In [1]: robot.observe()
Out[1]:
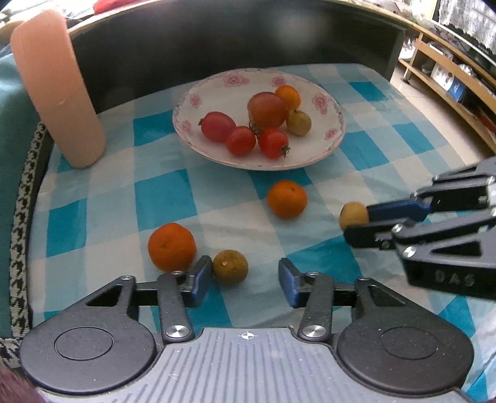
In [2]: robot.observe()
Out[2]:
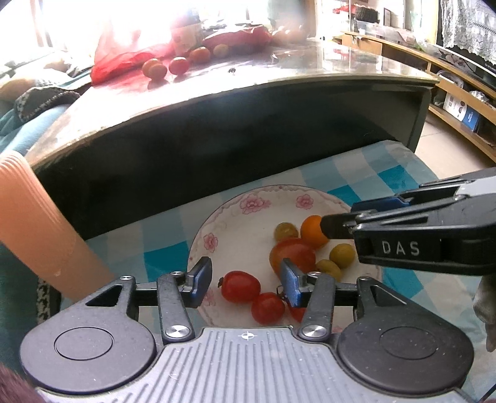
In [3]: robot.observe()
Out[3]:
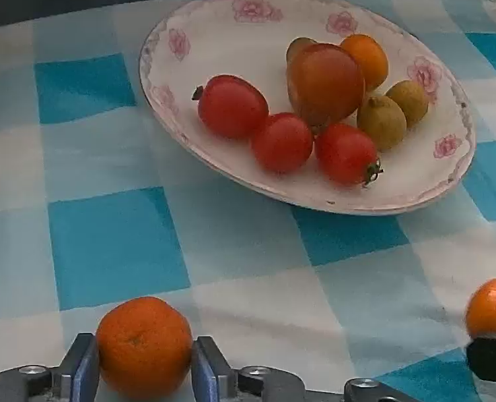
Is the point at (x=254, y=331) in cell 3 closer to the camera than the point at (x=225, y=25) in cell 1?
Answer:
yes
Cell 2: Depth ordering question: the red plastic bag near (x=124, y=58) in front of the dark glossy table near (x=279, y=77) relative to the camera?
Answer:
no
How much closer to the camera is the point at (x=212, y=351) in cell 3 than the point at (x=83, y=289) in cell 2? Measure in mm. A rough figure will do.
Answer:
34 mm
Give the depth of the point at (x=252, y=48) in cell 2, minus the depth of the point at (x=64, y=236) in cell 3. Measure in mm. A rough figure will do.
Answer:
137 mm
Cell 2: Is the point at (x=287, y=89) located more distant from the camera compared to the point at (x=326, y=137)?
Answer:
no
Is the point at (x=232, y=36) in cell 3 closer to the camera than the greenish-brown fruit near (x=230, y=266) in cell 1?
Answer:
no
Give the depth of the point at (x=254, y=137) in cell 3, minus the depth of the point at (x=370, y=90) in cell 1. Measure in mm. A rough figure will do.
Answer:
-80 mm
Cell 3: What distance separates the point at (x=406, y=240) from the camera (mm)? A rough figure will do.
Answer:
230 mm
